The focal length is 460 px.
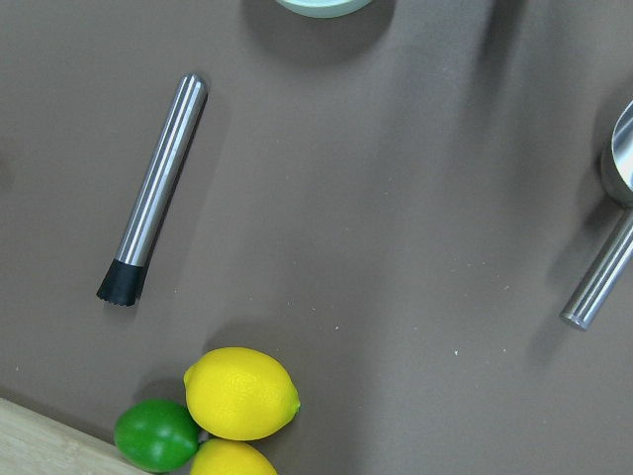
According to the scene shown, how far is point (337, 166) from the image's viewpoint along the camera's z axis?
0.389 m

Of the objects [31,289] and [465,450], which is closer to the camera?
[465,450]

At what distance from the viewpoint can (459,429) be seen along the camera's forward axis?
0.364m

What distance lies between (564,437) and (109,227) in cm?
41.9

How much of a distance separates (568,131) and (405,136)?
5.02 inches

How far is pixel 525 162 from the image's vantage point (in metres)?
0.367

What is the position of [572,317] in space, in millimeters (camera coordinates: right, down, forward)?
(169, 54, 303)

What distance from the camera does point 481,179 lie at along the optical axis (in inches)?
14.61

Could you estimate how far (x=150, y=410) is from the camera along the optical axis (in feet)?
1.194

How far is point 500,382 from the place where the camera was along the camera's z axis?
0.361 m

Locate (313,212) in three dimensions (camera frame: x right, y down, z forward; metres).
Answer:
(-0.004, -0.020, 0.390)

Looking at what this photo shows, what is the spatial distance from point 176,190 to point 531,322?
1.043 ft

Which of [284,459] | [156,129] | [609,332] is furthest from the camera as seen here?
[156,129]

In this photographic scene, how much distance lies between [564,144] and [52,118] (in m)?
0.452

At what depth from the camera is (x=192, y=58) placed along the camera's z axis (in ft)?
1.353

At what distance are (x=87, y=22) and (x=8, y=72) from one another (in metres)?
0.093

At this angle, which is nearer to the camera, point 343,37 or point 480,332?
point 480,332

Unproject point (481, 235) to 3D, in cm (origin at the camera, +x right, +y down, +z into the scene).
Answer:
(13.2, -0.1, 36.9)

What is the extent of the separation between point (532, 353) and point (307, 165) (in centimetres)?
23.7

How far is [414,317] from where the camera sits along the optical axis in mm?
373

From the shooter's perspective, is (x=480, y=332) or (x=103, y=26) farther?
(x=103, y=26)

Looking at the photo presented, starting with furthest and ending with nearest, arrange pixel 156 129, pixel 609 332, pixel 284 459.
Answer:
pixel 156 129, pixel 284 459, pixel 609 332

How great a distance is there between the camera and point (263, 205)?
0.396 m
